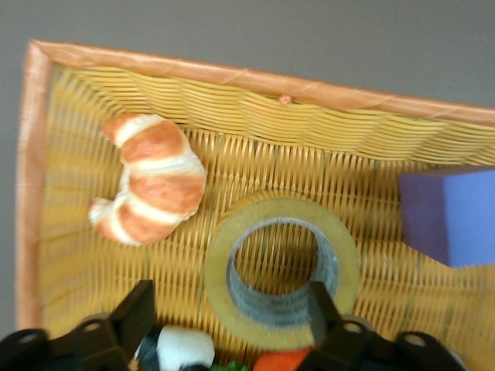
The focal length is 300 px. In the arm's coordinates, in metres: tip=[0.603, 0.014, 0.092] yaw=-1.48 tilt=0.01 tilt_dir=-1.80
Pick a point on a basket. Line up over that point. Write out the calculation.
Basket: at (332, 144)
Where the gripper would land: (237, 250)
Error right in the picture ≈ 0.079 m
Error up in the picture ≈ 0.089 m
Picture right, in the arm's axes = (cos(yaw), sin(yaw)) = (cos(-1.48), sin(-1.48)) = (0.091, -0.996)
Picture up, in the arm's axes = (-sin(yaw), cos(yaw)) = (0.996, 0.091)
Move = error right · picture right + error up · picture up = 0.079 · (0.091, -0.996) + 0.089 · (0.996, 0.091) = (0.096, -0.071) m
Goal = tip + move = (0.603, 0.014) + (0.096, -0.071) = (0.699, -0.057) m
Distance to move = √(0.096² + (-0.071)²) = 0.119 m
Lined up to begin with (within 0.02 m)? 0.119 ≥ 0.02, so no
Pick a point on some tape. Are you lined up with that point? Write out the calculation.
Tape: at (272, 322)
Where the gripper would land: (237, 250)
Error right in the picture ≈ 0.027 m
Error up in the picture ≈ -0.045 m
Picture right, in the arm's axes = (cos(yaw), sin(yaw)) = (cos(-1.48), sin(-1.48)) = (0.091, -0.996)
Picture up, in the arm's axes = (-sin(yaw), cos(yaw)) = (0.996, 0.091)
Move = error right · picture right + error up · picture up = 0.027 · (0.091, -0.996) + (-0.045) · (0.996, 0.091) = (-0.042, -0.031) m
Goal = tip + move = (0.603, 0.014) + (-0.042, -0.031) = (0.561, -0.017) m
Distance to move = √((-0.042)² + (-0.031)²) = 0.052 m
Lined up (within 0.02 m)? 0.052 ≥ 0.02, so no
